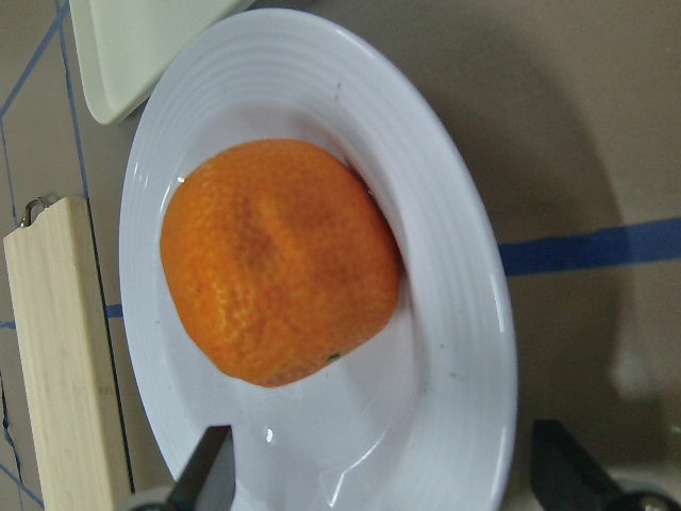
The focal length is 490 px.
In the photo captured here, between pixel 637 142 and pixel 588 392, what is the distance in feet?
0.216

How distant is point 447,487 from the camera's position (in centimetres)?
13.4

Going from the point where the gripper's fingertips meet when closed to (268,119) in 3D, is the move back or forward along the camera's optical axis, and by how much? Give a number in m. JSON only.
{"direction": "forward", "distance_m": 0.021}

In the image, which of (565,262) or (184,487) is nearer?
(184,487)

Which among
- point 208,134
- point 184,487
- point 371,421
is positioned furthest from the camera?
point 208,134

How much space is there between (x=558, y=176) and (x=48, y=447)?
0.560 m

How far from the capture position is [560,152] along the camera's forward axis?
5.22 inches

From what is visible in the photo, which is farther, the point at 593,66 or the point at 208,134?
the point at 208,134

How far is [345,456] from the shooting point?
0.187 meters

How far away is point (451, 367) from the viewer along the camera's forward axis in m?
0.128

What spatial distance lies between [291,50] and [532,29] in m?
0.072

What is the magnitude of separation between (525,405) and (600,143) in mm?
77

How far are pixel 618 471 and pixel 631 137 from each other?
86mm

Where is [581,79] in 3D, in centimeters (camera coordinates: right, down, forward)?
(6.2, -4.5, 12.7)

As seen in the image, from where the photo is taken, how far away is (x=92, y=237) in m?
0.391

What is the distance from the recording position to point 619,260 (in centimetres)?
12.5

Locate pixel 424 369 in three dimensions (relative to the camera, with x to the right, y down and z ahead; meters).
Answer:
(0.022, 0.032, 0.137)

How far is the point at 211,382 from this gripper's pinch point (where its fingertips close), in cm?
11.3

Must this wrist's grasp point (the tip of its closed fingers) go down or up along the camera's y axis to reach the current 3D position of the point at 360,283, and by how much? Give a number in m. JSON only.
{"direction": "up", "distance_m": 0.050}

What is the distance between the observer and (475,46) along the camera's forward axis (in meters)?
0.147

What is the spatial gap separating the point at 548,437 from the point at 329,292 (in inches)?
2.81

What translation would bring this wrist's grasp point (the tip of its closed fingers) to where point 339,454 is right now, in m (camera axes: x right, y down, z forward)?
(-0.013, 0.019, 0.030)

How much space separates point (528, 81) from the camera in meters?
0.137

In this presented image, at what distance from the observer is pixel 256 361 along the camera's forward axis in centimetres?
13.3

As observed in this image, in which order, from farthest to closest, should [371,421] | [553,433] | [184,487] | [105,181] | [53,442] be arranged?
[53,442], [105,181], [371,421], [553,433], [184,487]

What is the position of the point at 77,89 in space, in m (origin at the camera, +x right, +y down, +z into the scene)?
(-0.206, -0.129, 0.383)

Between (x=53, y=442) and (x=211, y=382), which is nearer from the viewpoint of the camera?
(x=211, y=382)
